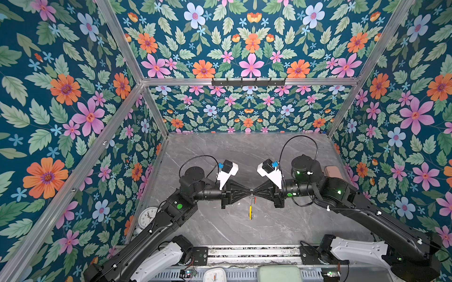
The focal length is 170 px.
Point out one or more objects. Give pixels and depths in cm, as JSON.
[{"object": "aluminium front rail", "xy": [291, 250], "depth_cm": 77.2}]
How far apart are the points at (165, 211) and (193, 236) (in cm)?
39.7
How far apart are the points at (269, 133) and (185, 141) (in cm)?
59.8
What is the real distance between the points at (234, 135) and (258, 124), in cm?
18.8
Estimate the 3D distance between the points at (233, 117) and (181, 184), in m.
0.750
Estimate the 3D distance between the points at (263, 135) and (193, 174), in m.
0.805
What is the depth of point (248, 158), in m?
1.108
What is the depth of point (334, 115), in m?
1.153
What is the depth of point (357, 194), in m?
0.446
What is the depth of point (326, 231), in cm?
82.6
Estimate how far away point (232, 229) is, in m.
0.831
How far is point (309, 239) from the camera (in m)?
0.804
